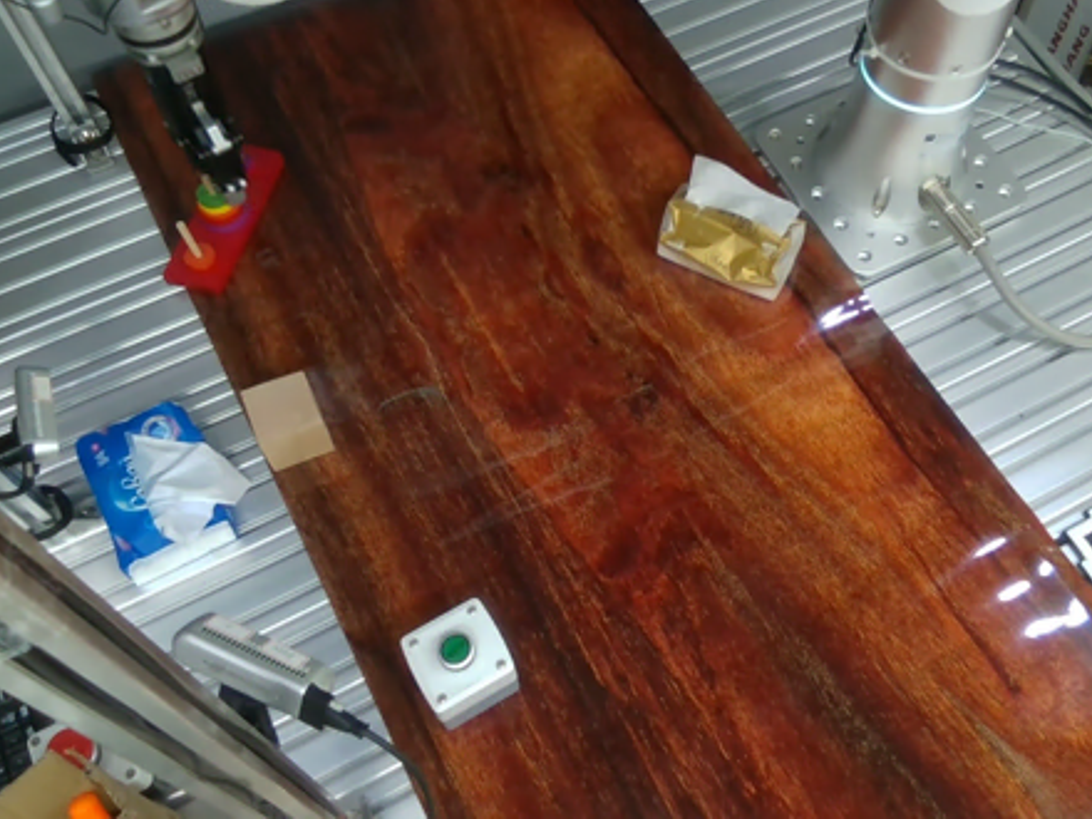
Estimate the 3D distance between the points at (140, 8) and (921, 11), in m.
0.65
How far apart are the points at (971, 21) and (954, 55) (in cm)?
4.1
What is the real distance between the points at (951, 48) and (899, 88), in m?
0.07
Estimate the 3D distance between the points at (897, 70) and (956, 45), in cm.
6.2
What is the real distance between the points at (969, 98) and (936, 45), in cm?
9.6
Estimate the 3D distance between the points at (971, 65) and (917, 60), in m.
0.05
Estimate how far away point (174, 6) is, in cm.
93.9
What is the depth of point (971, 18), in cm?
98.2
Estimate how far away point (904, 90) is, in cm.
106.8
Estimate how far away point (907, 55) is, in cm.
103.5
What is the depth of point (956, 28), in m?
0.99
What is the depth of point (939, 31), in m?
1.00
